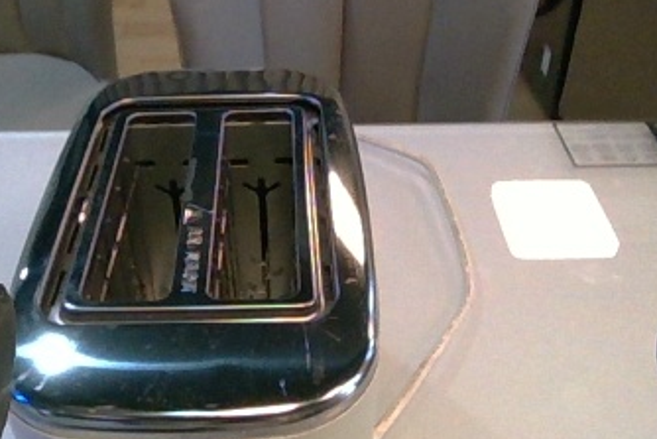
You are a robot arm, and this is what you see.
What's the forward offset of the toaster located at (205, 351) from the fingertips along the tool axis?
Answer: 0.136 m ahead.
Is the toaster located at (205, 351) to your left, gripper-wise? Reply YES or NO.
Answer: YES
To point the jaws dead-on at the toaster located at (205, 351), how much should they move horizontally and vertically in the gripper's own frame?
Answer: Shift 0.033 m to the left and 0.141 m down.
